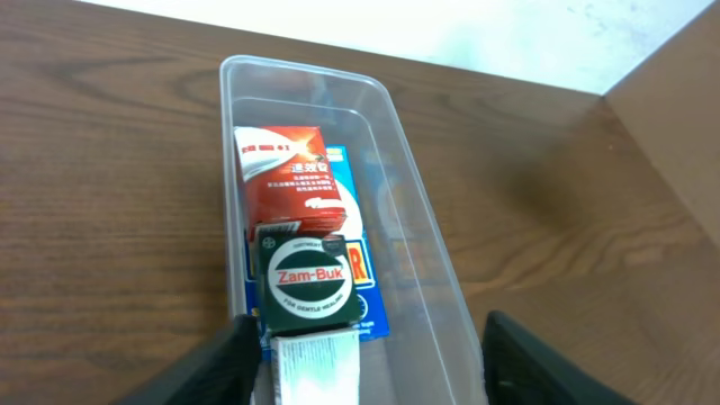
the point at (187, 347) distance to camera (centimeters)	23.8
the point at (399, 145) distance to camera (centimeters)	27.3
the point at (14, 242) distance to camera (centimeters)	23.1
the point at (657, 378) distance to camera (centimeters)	39.1
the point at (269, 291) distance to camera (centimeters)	22.1
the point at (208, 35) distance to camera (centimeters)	39.6
